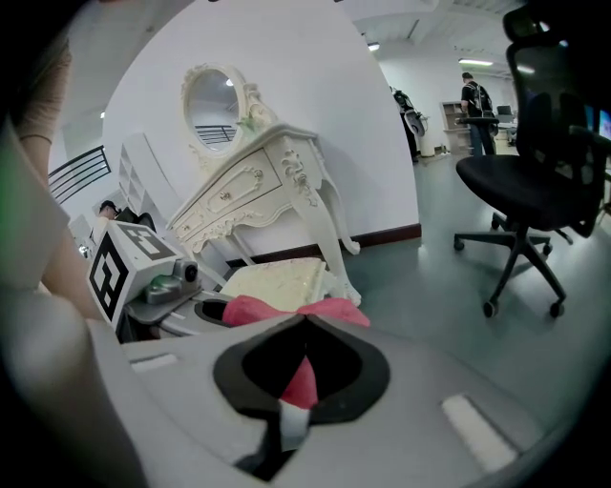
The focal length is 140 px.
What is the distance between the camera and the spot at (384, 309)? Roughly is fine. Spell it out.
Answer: fifty-eight centimetres
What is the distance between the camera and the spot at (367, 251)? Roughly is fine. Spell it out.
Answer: ninety-three centimetres
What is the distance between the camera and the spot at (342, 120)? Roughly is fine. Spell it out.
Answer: fifty-seven centimetres
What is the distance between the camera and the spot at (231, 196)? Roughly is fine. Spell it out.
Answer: forty-six centimetres
